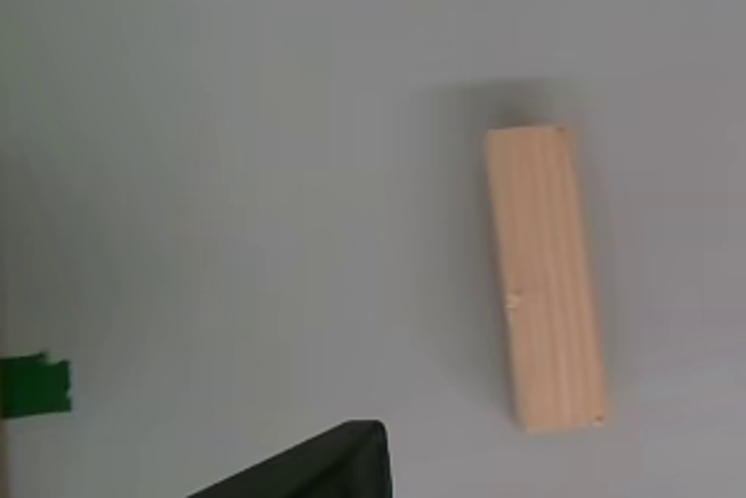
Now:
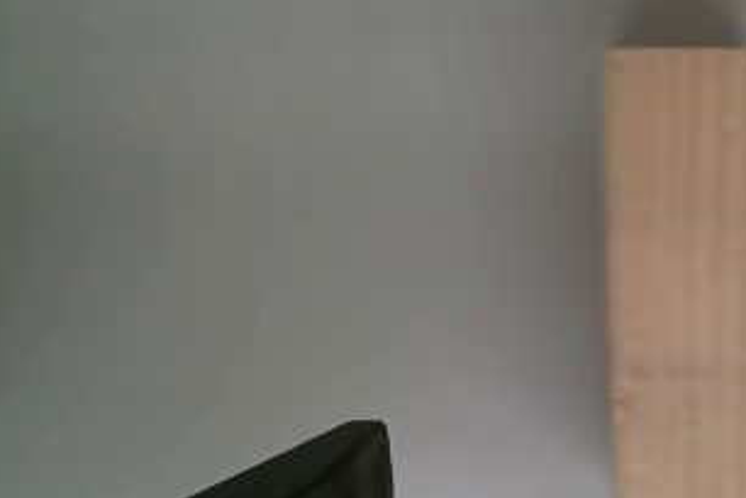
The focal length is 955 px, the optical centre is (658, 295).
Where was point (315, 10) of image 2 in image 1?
[314, 152]
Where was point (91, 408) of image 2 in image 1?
[165, 410]
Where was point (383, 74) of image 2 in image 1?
[355, 184]
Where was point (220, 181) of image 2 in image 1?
[257, 254]
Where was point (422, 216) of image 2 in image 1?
[381, 263]
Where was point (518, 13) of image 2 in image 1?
[430, 145]
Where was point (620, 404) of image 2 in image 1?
[510, 310]
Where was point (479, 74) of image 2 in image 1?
[410, 179]
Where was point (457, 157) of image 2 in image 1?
[400, 227]
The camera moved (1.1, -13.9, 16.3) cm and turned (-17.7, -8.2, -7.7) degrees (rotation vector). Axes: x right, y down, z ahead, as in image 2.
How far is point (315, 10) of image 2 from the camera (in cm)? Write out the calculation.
In image 1: (314, 152)
Lens distortion: small
Corrected for the turn = (314, 152) rotated by (17.7, 8.2, 7.7) degrees = (479, -202)
Shift in y = -202 - 10 = -212 px
Pixels from centre = -202 - 295 = -497 px
Depth = (focal length * move down - pixels from centre * move ahead) / shift = (955 * (-13.9) - (-497) * 16.3) / (-212) = (-13274.5 - (-8101.1)) / (-212) = -5173.4 / (-212) = 24.4 cm
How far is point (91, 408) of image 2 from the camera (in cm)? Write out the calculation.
In image 1: (165, 410)
Lens distortion: small
Corrected for the turn = (165, 410) rotated by (17.7, 8.2, 7.7) degrees = (329, 58)
Shift in y = 58 - 408 = -350 px
Pixels from centre = 58 - 295 = -237 px
Depth = (focal length * move down - pixels from centre * move ahead) / shift = (955 * (-13.9) - (-237) * 16.3) / (-350) = (-13274.5 - (-3863.1)) / (-350) = -9411.4 / (-350) = 26.9 cm
